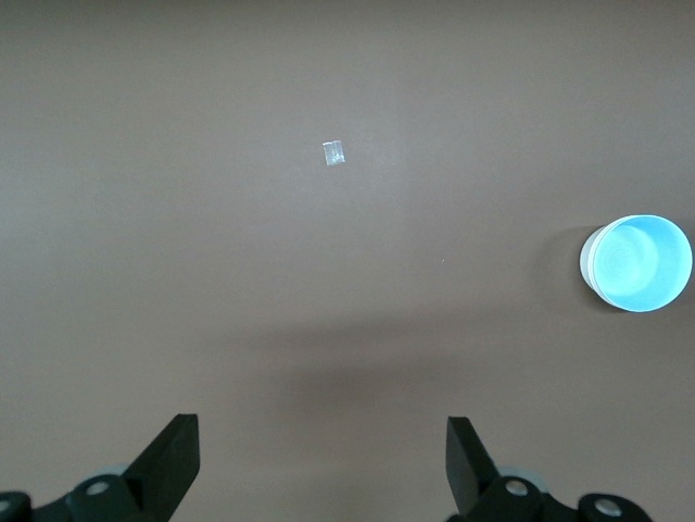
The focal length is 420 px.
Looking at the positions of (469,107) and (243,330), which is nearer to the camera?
(469,107)

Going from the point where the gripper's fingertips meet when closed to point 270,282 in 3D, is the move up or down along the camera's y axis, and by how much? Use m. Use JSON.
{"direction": "up", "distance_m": 0.040}

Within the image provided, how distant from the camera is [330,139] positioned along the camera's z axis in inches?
21.29

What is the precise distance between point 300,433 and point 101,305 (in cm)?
32.3

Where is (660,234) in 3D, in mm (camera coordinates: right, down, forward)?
(391, -39, 526)

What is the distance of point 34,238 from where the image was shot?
1.843 feet

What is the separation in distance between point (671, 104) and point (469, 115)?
0.838ft

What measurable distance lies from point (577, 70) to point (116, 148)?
599mm

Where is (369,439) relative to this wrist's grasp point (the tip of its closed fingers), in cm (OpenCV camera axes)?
(3.7, 18.0, 41.9)

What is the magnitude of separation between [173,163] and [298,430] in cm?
39.7

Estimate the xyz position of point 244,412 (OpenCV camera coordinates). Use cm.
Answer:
(-14.7, 20.4, 58.2)

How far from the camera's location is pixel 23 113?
0.543m

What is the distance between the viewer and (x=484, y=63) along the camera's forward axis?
0.525m

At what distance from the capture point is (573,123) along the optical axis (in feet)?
1.751

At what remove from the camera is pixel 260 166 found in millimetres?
548

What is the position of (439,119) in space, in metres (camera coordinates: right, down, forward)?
(0.112, -0.186, 0.534)

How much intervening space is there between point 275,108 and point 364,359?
350 mm

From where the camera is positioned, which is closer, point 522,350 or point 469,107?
point 469,107

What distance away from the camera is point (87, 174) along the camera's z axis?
552 millimetres

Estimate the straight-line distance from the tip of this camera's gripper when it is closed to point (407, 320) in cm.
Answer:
41.2

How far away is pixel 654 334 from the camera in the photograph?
56.5 centimetres

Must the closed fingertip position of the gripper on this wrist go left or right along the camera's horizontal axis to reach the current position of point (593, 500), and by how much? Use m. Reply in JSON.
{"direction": "right", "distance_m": 0.068}

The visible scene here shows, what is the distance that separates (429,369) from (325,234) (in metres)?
0.231

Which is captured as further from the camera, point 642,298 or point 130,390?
point 130,390

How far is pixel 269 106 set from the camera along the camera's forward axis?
0.537m
